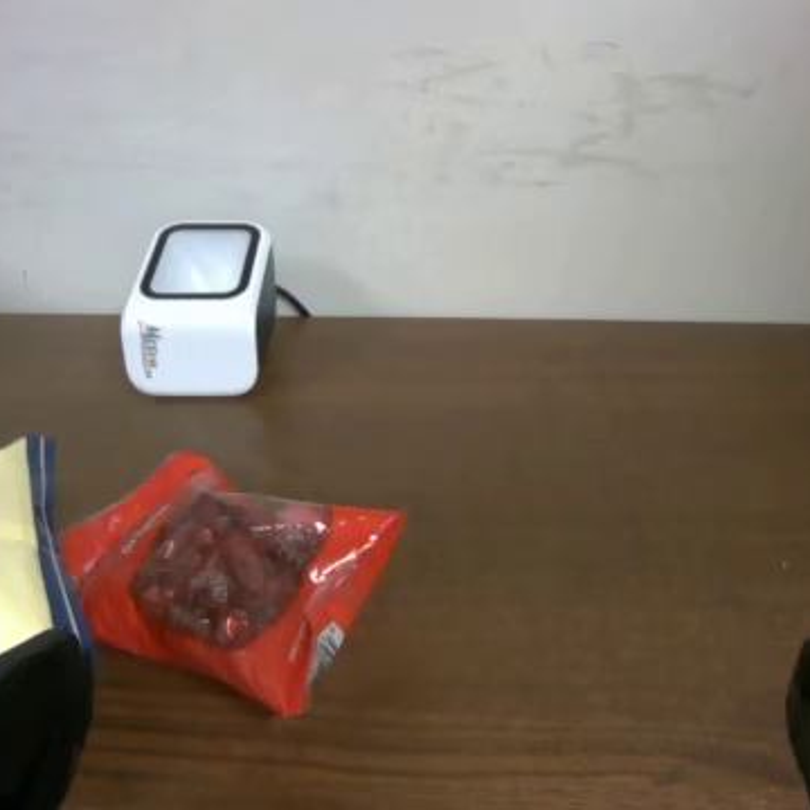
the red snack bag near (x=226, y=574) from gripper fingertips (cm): 21.8
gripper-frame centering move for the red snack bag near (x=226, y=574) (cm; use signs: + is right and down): [-8.6, 11.4]
